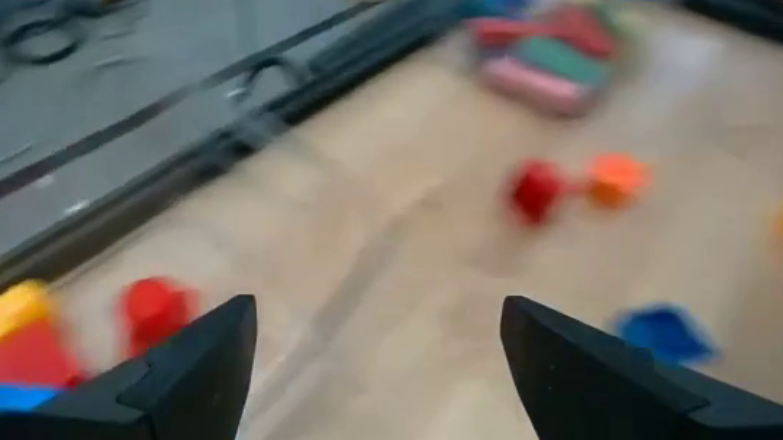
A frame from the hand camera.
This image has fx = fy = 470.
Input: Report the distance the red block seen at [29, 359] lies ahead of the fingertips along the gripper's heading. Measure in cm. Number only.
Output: 7.6
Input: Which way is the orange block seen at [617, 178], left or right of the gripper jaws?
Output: right
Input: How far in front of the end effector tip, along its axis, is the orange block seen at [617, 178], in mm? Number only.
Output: 218
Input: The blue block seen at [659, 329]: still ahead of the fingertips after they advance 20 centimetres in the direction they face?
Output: no
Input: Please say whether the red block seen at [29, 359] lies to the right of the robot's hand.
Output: no
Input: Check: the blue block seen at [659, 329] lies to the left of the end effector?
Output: no
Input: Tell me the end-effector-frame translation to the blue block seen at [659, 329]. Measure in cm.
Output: right by 16.3, down by 7.3 and forward by 12.0
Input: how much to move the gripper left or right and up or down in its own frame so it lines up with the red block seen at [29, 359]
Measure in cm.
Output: left by 14.5 and down by 6.3
